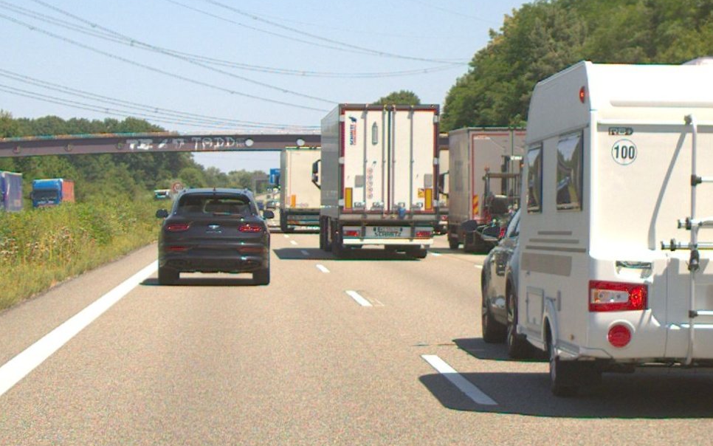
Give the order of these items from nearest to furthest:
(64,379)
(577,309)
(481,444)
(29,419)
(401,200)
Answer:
(481,444) < (29,419) < (577,309) < (64,379) < (401,200)

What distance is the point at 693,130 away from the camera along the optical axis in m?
16.4

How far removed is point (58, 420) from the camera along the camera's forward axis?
17278mm

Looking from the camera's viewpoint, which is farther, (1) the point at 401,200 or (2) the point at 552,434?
(1) the point at 401,200

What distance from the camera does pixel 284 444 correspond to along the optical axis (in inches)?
617

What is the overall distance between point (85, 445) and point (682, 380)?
530cm

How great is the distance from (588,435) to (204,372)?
235 inches

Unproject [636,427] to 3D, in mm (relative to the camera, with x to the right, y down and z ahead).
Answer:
(1896, 1375, 17203)

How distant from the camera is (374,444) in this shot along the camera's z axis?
1571 cm

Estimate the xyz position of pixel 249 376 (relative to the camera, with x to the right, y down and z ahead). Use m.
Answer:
(-0.91, 1.31, 21.58)

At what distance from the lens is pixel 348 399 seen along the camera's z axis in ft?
63.3

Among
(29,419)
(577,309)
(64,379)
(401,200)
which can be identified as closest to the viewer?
(29,419)

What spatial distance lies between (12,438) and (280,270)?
2776 cm

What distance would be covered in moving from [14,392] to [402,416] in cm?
346

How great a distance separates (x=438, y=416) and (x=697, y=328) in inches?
89.4

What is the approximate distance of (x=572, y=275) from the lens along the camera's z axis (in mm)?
19963

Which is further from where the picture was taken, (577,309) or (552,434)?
(577,309)

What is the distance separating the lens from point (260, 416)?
57.9 ft

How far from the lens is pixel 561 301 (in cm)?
2030

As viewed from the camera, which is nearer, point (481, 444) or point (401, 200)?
point (481, 444)

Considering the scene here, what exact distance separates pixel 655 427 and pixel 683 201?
5.24ft

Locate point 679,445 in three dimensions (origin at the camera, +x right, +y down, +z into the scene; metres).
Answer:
(2.02, 1.38, 15.88)

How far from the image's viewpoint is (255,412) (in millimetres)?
17948
